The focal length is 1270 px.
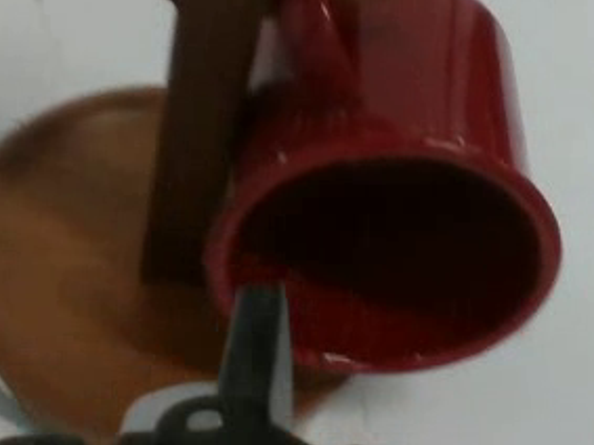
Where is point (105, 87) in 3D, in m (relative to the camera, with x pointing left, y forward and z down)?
(0.073, 0.488, -0.052)

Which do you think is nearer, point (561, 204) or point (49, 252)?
point (49, 252)

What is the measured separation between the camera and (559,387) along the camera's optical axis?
44.1cm

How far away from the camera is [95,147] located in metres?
0.449

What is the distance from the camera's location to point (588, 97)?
1.764 feet

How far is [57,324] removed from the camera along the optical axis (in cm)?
40.6

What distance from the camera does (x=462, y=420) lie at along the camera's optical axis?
425mm

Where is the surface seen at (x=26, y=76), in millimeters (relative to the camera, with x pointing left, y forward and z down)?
(102, 485, -56)

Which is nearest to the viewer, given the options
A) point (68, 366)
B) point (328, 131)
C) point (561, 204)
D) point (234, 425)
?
point (234, 425)

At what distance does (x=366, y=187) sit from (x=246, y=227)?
51mm

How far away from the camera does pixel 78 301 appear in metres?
0.412

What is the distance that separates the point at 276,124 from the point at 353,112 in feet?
0.082

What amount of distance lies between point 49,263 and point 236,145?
3.66 inches

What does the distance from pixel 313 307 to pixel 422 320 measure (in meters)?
0.034

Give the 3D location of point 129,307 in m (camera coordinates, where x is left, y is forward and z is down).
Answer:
(0.054, 0.413, 0.027)

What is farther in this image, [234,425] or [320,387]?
[320,387]

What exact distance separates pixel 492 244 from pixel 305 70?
0.286 ft

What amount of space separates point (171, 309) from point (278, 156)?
10.4 centimetres

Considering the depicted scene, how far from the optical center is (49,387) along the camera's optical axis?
0.394 m

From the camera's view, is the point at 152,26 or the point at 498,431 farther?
the point at 152,26

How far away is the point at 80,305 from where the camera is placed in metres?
0.412

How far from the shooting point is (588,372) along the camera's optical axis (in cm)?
44.7

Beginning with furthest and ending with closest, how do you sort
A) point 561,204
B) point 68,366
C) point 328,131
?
point 561,204, point 68,366, point 328,131
